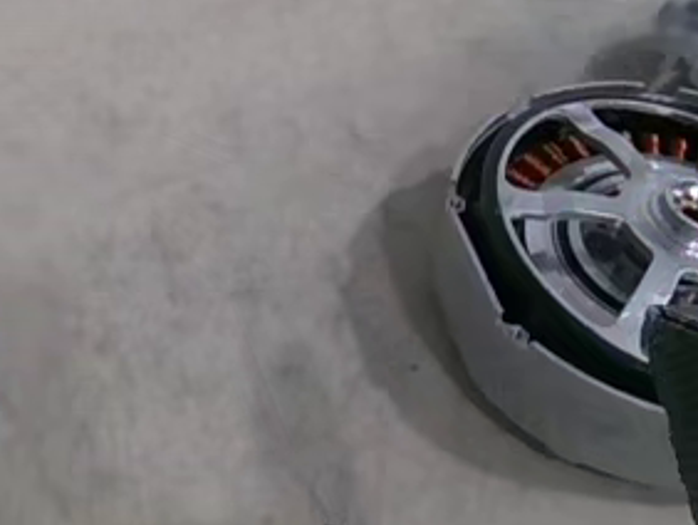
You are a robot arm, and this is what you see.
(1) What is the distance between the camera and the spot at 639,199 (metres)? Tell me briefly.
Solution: It's roughly 0.198 m from the lens.
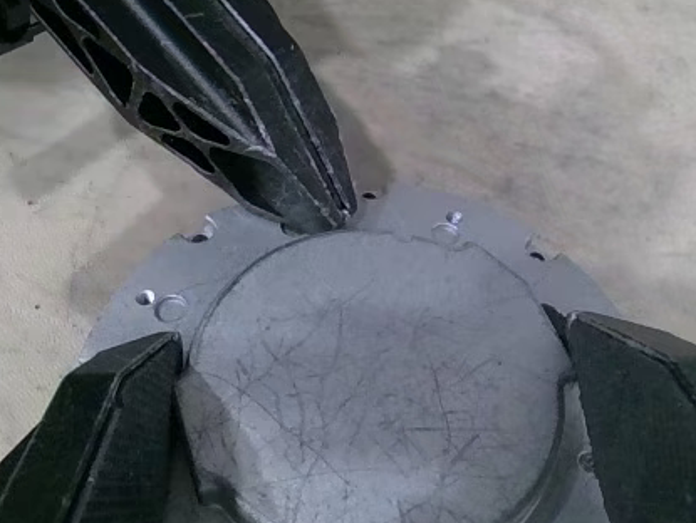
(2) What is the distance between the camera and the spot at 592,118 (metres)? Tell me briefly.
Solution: It's roughly 0.191 m from the lens.
